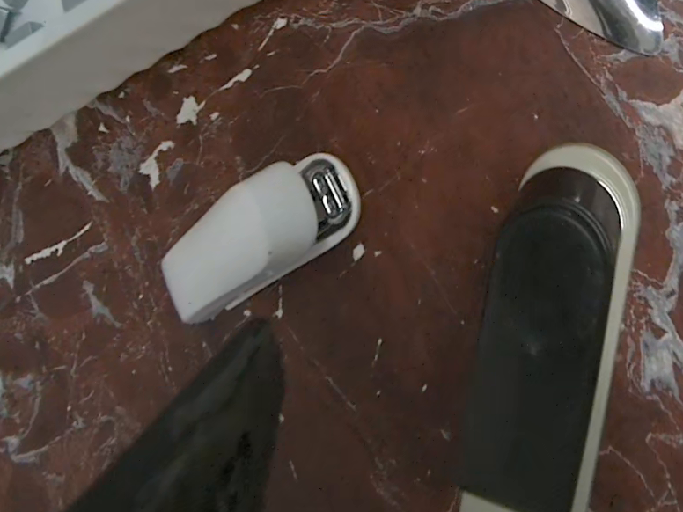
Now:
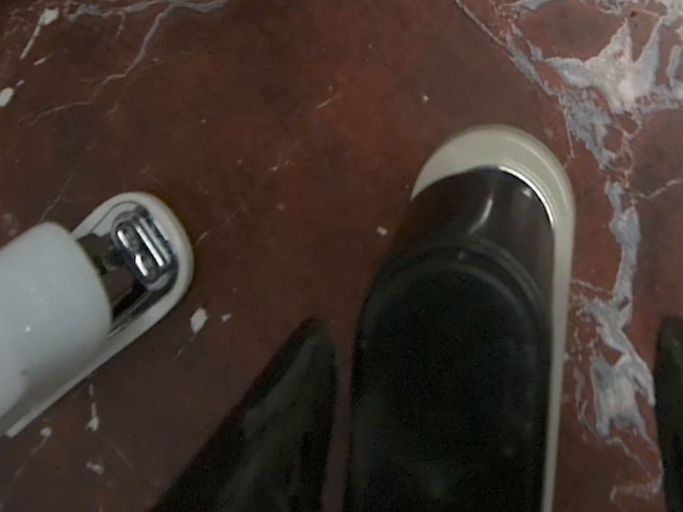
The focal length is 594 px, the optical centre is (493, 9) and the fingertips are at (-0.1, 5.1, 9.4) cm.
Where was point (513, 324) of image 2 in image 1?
[591, 256]
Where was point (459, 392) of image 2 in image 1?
[553, 293]
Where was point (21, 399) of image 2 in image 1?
[257, 275]
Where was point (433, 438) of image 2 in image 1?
[535, 318]
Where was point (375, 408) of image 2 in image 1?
[501, 295]
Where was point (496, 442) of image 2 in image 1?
[574, 327]
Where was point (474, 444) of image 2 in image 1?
[560, 326]
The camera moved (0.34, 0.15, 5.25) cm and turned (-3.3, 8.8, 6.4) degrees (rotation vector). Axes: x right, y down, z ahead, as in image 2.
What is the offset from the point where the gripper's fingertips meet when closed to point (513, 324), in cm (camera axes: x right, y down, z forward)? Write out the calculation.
Match in image 1: (591, 256)
Lens distortion: small
With the camera's turn undone = (591, 256) rotated by (3.3, -8.8, -6.4) degrees = (522, 206)
Shift in y = 206 - 324 = -118 px
Pixels from centre = 206 - 9 = 197 px
Depth = (focal length * move down - pixels from centre * move ahead) / shift = (594 * 0.15 - 197 * 5.25) / (-118) = (89.1 - 1034.25) / (-118) = -945.15 / (-118) = 8.0 cm
Right of the camera: about 0.3 cm
Down from the camera: about 4.0 cm
Offset = (right, down, depth) - fingertips = (0.3, 4.0, 8.0) - (-0.1, 5.1, 9.4) = (0.4, -1.1, -1.4) cm
Would the fingertips close on that exact spot? maybe
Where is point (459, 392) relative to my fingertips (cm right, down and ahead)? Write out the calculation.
Match in image 1: (553, 293)
Lens distortion: small
With the camera's turn undone = (553, 293) rotated by (3.3, -8.8, -6.4) degrees = (490, 247)
Shift in y = 247 - 392 = -145 px
Pixels from centre = 247 - 9 = 238 px
Depth = (focal length * move down - pixels from centre * move ahead) / shift = (594 * 0.15 - 238 * 5.25) / (-145) = (89.1 - 1249.5) / (-145) = -1160.4 / (-145) = 8.0 cm
Right of the camera: about -0.5 cm
Down from the camera: about 4.8 cm
Offset = (right, down, depth) - fingertips = (-0.5, 4.8, 8.0) - (-0.1, 5.1, 9.4) = (-0.4, -0.3, -1.4) cm
Would the fingertips close on that exact spot? yes
